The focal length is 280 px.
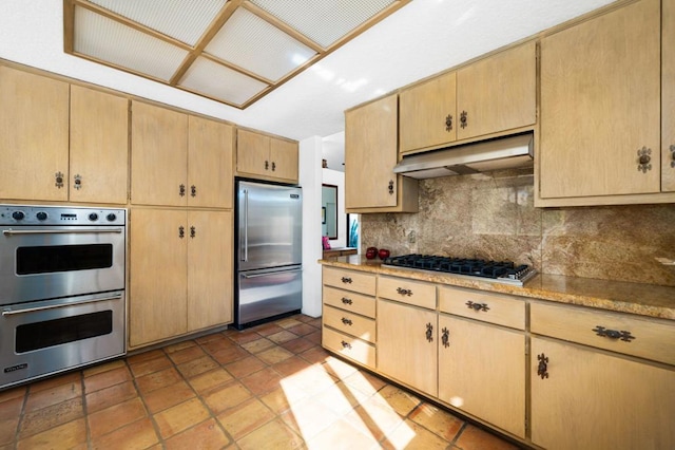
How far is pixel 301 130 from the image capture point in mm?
3502

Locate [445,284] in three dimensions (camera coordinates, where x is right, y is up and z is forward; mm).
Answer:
(711, -392, 1816)

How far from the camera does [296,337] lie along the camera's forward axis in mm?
3041

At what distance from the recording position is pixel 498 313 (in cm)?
159

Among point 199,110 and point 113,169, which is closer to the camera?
point 113,169

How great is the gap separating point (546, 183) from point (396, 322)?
4.46 feet

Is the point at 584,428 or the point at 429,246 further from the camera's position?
the point at 429,246

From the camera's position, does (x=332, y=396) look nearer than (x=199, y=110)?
Yes

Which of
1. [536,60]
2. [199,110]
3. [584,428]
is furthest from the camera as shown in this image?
[199,110]

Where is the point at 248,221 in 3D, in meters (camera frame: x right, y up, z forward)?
(-1.06, 0.04, 3.29)

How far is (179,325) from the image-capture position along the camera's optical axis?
2840mm

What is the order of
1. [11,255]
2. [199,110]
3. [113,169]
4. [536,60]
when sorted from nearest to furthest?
[536,60]
[11,255]
[113,169]
[199,110]

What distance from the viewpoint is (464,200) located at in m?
2.35

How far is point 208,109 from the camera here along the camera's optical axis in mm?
2920

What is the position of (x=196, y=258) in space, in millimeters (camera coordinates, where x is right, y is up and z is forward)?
(-1511, -357, 2963)

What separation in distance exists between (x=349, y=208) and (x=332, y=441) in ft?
6.20

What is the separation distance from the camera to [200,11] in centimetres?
158

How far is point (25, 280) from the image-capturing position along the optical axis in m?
2.08

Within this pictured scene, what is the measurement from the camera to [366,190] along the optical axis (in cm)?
267

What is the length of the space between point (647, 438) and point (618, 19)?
2046 mm

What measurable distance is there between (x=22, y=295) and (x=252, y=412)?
1.95 meters

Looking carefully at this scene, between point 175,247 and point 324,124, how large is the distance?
2122 mm

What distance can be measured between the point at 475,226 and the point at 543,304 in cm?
94
